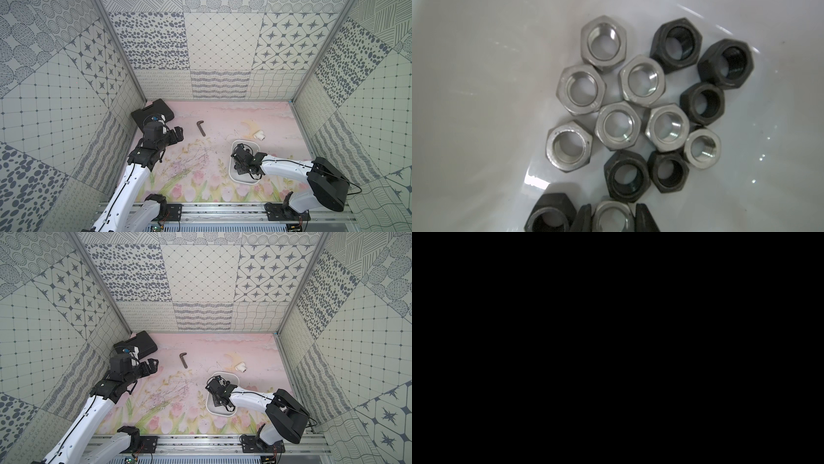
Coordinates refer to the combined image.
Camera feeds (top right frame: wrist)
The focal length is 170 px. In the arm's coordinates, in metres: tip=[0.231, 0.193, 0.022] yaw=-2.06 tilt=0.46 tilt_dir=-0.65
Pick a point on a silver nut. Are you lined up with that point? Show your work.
Silver nut: at (613, 227)
Spot straight below the gripper: (611, 209)
Error right in the image ≈ 0.001 m
Error up in the image ≈ -0.010 m
Image right, in the arm's axes = (cos(yaw), sin(yaw)) = (cos(-2.06), sin(-2.06)) = (-0.470, -0.883)
Image up, in the arm's axes = (-sin(yaw), cos(yaw)) = (0.883, -0.470)
Move = error right × image right + error up × image up = 0.001 × (-0.470, -0.883) + (-0.010) × (0.883, -0.470) = (-0.009, 0.004) m
Goal = tip + move = (0.231, 0.193) + (-0.009, 0.004) = (0.222, 0.197) m
Length of the move = √((-0.009)² + 0.004²) = 0.010 m
Lined up (within 0.02 m)? 0.010 < 0.02, so yes
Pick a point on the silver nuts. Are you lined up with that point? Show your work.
Silver nuts: at (581, 89)
Spot straight below the gripper: (611, 209)
Error right in the image ≈ -0.020 m
Error up in the image ≈ 0.069 m
Image right, in the arm's axes = (cos(yaw), sin(yaw)) = (cos(-2.06), sin(-2.06)) = (-0.470, -0.883)
Image up, in the arm's axes = (-sin(yaw), cos(yaw)) = (0.883, -0.470)
Move = error right × image right + error up × image up = -0.020 × (-0.470, -0.883) + 0.069 × (0.883, -0.470) = (0.070, -0.015) m
Goal = tip + move = (0.231, 0.193) + (0.070, -0.015) = (0.301, 0.178) m
Length of the move = √(0.070² + (-0.015)²) = 0.072 m
Lined up (within 0.02 m)? 0.072 ≥ 0.02, so no
